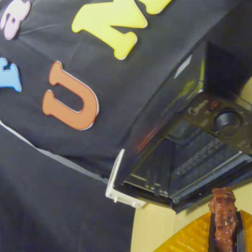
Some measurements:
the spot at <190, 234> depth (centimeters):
9.6
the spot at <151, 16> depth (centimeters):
55.3
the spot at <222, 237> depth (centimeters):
8.6
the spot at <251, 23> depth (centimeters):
43.2
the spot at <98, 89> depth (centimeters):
78.7
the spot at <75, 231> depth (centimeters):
88.1
